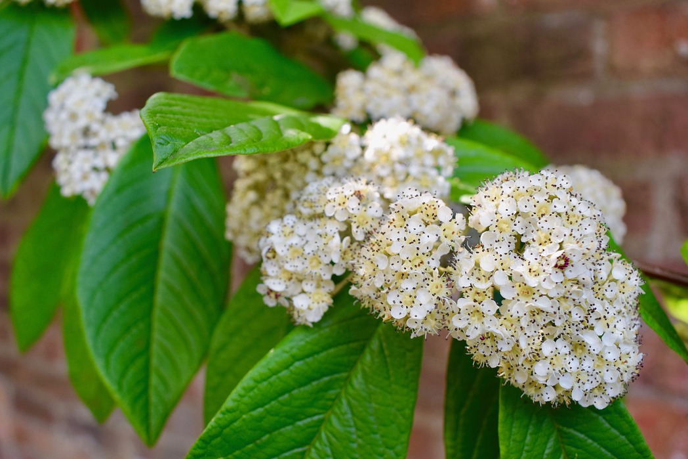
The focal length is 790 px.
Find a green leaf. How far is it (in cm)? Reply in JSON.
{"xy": [153, 282], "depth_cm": 25.8}
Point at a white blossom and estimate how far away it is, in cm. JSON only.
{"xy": [547, 293], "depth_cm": 19.6}
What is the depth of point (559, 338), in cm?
20.1
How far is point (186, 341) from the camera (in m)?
0.259
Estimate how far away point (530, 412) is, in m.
0.211
